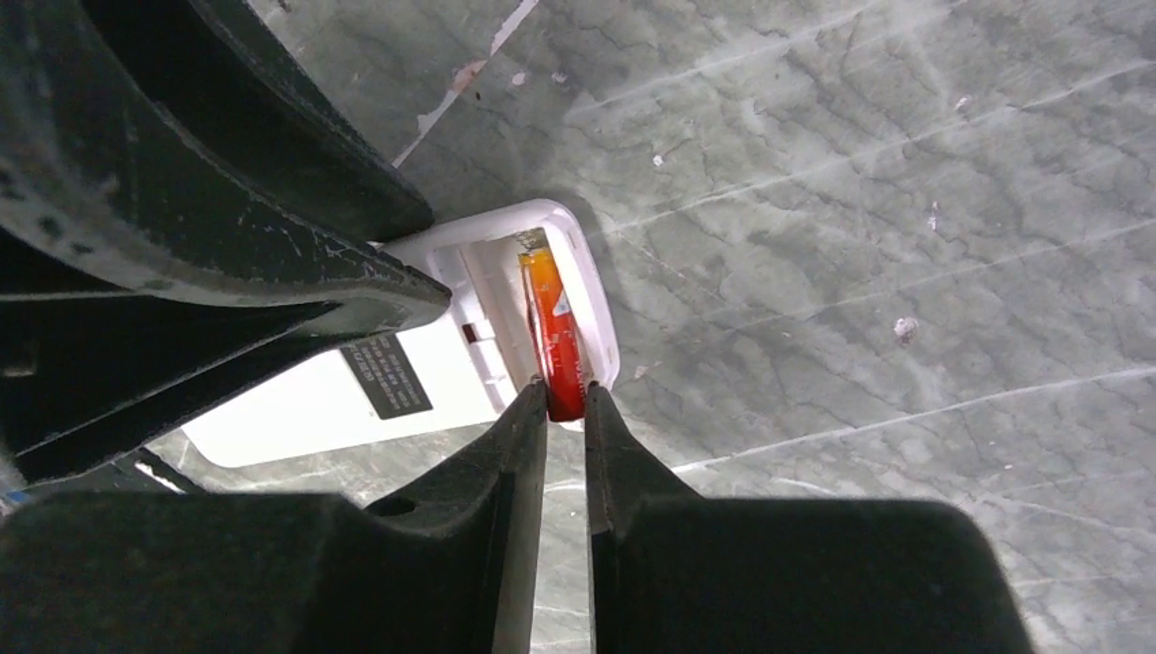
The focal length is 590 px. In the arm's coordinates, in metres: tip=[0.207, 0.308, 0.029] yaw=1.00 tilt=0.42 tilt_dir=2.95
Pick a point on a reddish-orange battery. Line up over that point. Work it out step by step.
Reddish-orange battery: at (547, 305)
Where the gripper would land: (580, 358)
Error right in the picture: about -0.005 m
Error up in the picture: about 0.023 m
Picture right, in the arm's axes = (cos(yaw), sin(yaw)) = (cos(1.00), sin(1.00)) = (0.540, 0.841)
Picture up, in the arm's axes = (-sin(yaw), cos(yaw)) = (-0.841, 0.540)
Move = error right * picture right + error up * picture up = -0.005 * (0.540, 0.841) + 0.023 * (-0.841, 0.540) = (-0.022, 0.008) m
New position = tip + move = (0.207, 0.308) + (-0.022, 0.008) = (0.185, 0.316) m
Distance to move = sqrt((-0.022)^2 + 0.008^2) = 0.023 m
Lined up to begin with (within 0.02 m)? 0.023 >= 0.02, so no
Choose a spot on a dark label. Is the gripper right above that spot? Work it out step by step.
Dark label: at (375, 357)
Where the gripper would land: (580, 358)
Error right in the picture: about -0.051 m
Error up in the picture: about 0.007 m
Picture right, in the arm's axes = (cos(yaw), sin(yaw)) = (cos(1.00), sin(1.00)) = (0.540, 0.841)
Picture up, in the arm's axes = (-sin(yaw), cos(yaw)) = (-0.841, 0.540)
Move = error right * picture right + error up * picture up = -0.051 * (0.540, 0.841) + 0.007 * (-0.841, 0.540) = (-0.033, -0.039) m
New position = tip + move = (0.207, 0.308) + (-0.033, -0.039) = (0.174, 0.269) m
Distance to move = sqrt((-0.033)^2 + (-0.039)^2) = 0.051 m
Lined up (within 0.02 m)? 0.051 >= 0.02, so no
